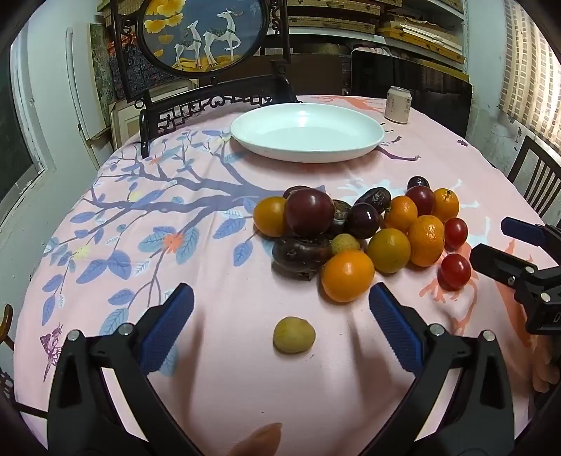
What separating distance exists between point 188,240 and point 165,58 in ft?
1.34

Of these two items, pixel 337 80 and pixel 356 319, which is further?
pixel 337 80

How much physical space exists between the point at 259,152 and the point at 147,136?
0.944 feet

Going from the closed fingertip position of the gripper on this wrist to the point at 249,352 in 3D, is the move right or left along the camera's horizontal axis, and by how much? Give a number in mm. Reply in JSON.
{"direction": "left", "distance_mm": 21}

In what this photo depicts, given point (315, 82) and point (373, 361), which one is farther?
point (315, 82)

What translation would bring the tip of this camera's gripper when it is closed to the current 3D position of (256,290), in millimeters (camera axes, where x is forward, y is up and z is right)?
(30, -18, -18)

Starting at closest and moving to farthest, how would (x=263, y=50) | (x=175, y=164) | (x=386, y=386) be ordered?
(x=386, y=386)
(x=175, y=164)
(x=263, y=50)

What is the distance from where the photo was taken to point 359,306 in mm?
146

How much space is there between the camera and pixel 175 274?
0.17 metres

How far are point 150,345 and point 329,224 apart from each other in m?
0.15

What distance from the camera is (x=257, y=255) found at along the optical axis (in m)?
0.18

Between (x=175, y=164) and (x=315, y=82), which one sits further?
(x=315, y=82)

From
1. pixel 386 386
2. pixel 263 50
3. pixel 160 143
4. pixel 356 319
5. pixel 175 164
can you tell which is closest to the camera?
pixel 386 386

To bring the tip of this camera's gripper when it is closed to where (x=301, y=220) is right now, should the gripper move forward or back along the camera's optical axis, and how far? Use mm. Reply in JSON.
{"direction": "forward", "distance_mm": 31}

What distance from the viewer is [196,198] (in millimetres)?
245

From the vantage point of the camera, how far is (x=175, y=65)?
12.99 inches

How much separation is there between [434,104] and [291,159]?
2.05m

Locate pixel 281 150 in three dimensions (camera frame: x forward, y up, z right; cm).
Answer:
(24.7, 8.6, 0.1)

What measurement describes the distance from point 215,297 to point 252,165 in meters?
0.19

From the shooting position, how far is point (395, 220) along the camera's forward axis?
0.18 meters

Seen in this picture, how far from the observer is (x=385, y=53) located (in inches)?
34.88

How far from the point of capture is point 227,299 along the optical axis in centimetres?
15.6

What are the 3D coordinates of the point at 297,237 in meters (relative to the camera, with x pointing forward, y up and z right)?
(0.168, -0.012, 0.013)

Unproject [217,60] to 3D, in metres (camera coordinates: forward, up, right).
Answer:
(0.372, 0.365, -0.143)

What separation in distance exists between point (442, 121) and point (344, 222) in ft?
6.55

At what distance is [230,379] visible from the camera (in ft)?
0.37

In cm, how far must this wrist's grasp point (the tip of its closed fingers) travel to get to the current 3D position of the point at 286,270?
4.3
